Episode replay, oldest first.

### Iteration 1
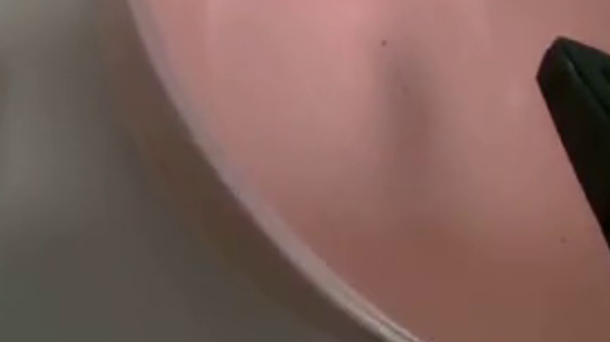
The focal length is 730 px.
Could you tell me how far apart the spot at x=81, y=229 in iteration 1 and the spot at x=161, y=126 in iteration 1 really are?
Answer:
A straight line from the spot at x=81, y=229 in iteration 1 to the spot at x=161, y=126 in iteration 1 would be 5.9 cm long.

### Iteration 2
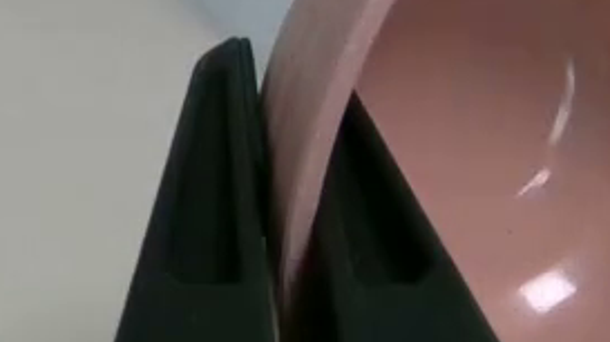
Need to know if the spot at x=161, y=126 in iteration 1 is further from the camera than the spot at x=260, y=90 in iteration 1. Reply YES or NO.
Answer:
NO
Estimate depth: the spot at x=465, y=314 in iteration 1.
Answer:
The image puts the spot at x=465, y=314 in iteration 1 at a depth of 14.5 cm.
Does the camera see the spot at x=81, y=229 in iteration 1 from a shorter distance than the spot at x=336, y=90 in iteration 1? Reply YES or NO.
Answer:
YES
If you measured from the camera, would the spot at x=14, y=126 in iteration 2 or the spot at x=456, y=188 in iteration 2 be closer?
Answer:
Between the spot at x=14, y=126 in iteration 2 and the spot at x=456, y=188 in iteration 2, the lens is nearest to the spot at x=456, y=188 in iteration 2.
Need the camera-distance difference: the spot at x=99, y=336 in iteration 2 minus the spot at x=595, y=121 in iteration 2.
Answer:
Along the optical axis, the spot at x=99, y=336 in iteration 2 lies beyond the spot at x=595, y=121 in iteration 2 by 27.3 cm.
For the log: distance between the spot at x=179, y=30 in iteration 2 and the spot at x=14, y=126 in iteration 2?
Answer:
The spot at x=179, y=30 in iteration 2 and the spot at x=14, y=126 in iteration 2 sit about 35.9 cm from each other.
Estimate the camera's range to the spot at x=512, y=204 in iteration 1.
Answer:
The spot at x=512, y=204 in iteration 1 sits 17.3 cm from the camera.
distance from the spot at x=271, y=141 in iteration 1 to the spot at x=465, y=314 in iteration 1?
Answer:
The vector from the spot at x=271, y=141 in iteration 1 to the spot at x=465, y=314 in iteration 1 has a length of 5.7 cm.
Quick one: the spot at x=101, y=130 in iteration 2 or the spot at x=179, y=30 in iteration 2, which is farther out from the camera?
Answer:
Between the spot at x=179, y=30 in iteration 2 and the spot at x=101, y=130 in iteration 2, the greater distance from the camera belongs to the spot at x=179, y=30 in iteration 2.
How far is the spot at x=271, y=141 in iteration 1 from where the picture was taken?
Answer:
The camera sees the spot at x=271, y=141 in iteration 1 at a depth of 17.0 cm.
